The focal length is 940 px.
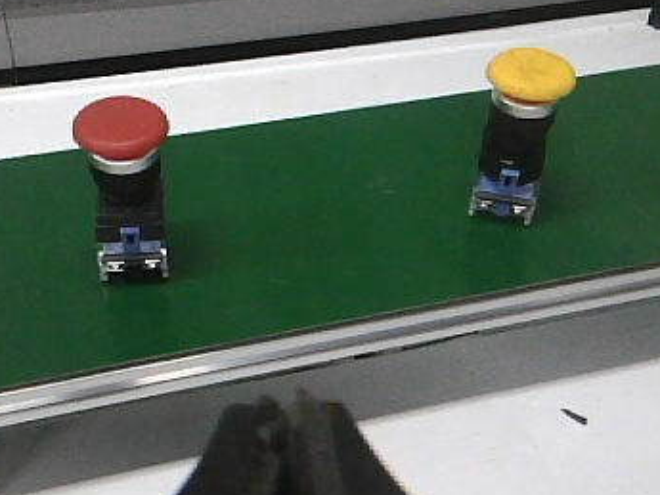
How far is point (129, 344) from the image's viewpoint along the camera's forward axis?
0.377 metres

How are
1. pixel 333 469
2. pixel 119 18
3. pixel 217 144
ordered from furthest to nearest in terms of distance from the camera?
pixel 119 18 → pixel 217 144 → pixel 333 469

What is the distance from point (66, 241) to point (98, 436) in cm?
9.1

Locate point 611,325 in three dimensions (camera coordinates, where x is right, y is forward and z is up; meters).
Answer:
(0.146, 0.498, -0.041)

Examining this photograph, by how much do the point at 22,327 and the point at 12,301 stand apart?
0.055 feet

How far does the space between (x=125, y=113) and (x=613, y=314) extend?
283 millimetres

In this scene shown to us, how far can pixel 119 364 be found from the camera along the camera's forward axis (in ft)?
1.212

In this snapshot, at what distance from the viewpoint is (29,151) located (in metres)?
0.576

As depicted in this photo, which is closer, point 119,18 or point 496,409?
point 496,409

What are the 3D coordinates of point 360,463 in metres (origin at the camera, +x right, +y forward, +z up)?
(0.003, 0.100, -0.023)

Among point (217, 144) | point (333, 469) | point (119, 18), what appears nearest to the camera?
point (333, 469)

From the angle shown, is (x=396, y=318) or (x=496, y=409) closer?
(x=396, y=318)

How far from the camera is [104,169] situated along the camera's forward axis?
0.359m

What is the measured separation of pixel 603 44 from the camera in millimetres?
712

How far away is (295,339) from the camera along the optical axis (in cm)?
38.9

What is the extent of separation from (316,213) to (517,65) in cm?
11.2

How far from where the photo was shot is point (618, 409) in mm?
456

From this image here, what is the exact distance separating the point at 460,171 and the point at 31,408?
0.771 ft

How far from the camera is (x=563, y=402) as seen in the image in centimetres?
45.8

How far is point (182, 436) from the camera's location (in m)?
0.429

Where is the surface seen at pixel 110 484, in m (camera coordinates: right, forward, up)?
(-0.097, 0.408, -0.104)

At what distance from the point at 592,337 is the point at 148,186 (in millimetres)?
249
